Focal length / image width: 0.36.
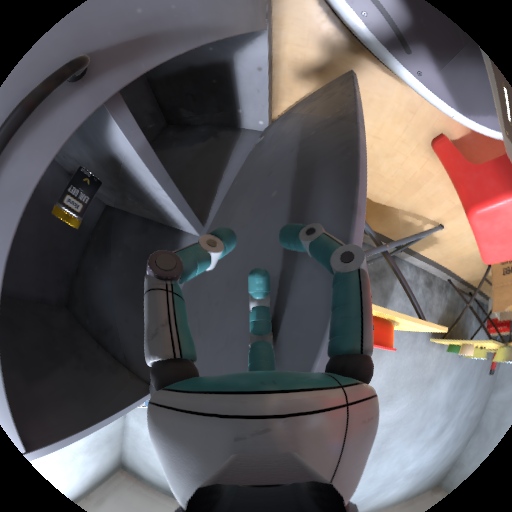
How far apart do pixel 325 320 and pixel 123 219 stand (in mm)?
585

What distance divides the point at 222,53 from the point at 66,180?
0.550 meters

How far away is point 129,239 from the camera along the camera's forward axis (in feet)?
1.412

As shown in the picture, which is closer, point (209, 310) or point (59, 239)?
point (209, 310)

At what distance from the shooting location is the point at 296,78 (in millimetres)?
344

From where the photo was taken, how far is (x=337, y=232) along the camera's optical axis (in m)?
0.117

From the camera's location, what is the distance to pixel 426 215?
576mm

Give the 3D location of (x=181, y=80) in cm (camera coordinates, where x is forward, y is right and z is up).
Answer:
(36.7, -24.0, 56.5)

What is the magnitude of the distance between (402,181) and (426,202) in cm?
16.6

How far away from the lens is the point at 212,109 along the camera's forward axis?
0.478m

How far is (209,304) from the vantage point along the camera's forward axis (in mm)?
225

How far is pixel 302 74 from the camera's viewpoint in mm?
325

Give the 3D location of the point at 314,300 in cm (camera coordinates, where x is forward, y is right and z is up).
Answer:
(10.8, 3.6, -2.8)

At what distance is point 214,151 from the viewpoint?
0.504m

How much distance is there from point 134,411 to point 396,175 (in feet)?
6.477

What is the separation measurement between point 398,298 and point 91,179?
149.5 centimetres

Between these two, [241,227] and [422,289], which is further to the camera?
[422,289]

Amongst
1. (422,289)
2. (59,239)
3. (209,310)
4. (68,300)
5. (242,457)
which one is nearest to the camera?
(242,457)

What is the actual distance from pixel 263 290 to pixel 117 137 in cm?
22.8

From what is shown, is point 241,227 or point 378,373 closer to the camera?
point 241,227

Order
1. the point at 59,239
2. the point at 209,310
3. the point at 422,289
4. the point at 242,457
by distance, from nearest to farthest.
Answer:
the point at 242,457 < the point at 209,310 < the point at 59,239 < the point at 422,289

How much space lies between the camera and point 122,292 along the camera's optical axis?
1.273ft

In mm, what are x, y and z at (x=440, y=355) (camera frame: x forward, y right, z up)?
(755, 1425, -769)
